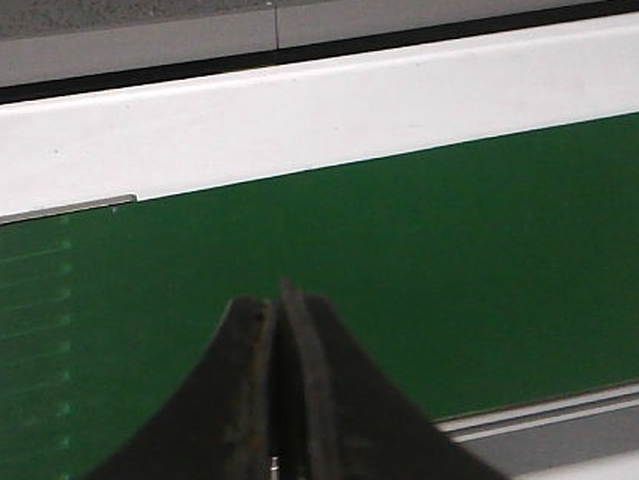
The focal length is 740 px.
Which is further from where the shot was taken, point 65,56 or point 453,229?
point 65,56

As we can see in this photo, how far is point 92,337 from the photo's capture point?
331mm

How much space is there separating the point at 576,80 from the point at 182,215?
0.319m

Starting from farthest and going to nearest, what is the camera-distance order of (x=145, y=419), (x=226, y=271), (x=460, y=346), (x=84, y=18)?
1. (x=84, y=18)
2. (x=226, y=271)
3. (x=460, y=346)
4. (x=145, y=419)

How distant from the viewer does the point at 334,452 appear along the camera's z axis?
7.4 cm

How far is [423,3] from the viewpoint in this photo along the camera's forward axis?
1.803 ft

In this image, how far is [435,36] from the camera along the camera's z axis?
576 millimetres

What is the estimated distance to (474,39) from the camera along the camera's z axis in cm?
57.2

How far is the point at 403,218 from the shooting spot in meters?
0.371

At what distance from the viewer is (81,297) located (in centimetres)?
34.5

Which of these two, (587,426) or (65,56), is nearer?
(587,426)

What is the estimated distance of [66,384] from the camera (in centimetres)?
31.7

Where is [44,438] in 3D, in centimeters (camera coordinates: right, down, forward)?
(-11.1, 8.0, 30.1)

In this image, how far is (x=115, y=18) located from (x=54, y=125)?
89 millimetres

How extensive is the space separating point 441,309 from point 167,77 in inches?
12.47

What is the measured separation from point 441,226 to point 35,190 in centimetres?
27.3

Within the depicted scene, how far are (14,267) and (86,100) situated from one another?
0.218 metres

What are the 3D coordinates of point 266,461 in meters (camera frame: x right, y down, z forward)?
(-0.006, 0.026, 0.089)

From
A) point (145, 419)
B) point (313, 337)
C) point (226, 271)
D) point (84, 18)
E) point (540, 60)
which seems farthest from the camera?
point (540, 60)

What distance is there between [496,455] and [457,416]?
2.85 inches

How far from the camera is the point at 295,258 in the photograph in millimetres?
357

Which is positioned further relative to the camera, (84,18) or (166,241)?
(84,18)

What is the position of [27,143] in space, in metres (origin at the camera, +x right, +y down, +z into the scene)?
(-0.206, -0.068, 0.508)
